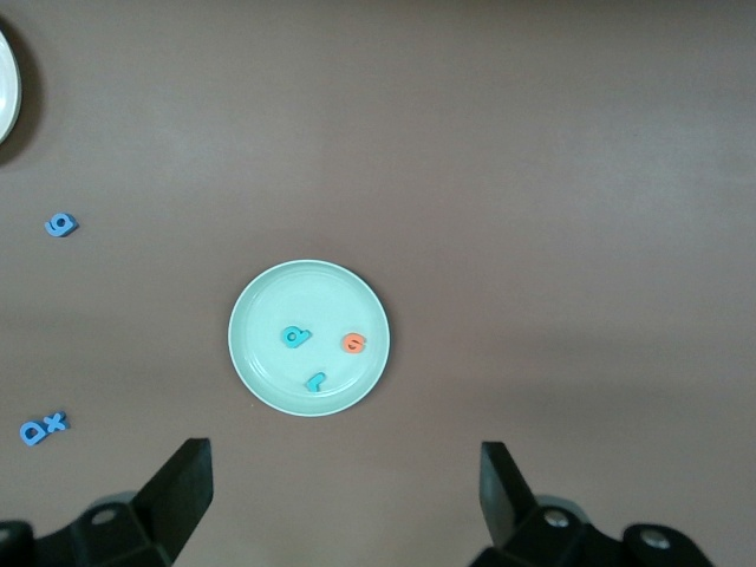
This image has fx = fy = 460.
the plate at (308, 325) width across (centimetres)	19.8
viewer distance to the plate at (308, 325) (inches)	22.8
